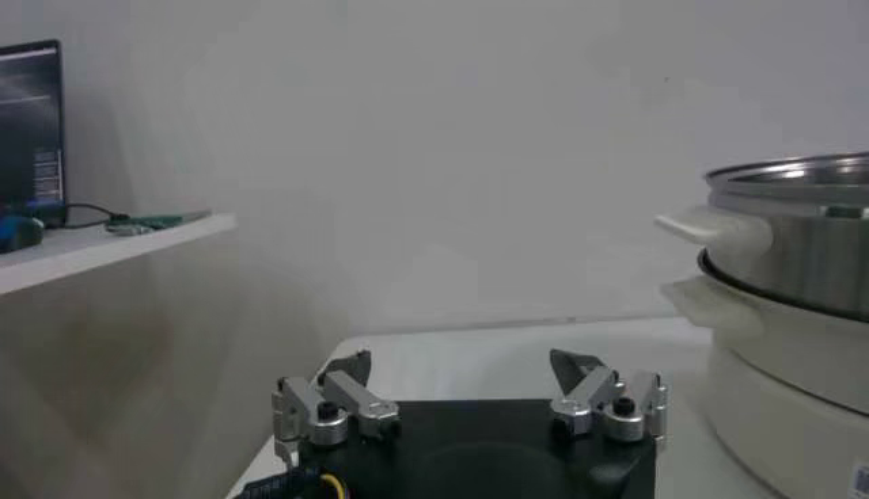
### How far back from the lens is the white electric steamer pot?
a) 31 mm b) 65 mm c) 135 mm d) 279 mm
d

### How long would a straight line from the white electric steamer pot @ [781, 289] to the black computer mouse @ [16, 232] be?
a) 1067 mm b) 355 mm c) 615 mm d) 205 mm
c

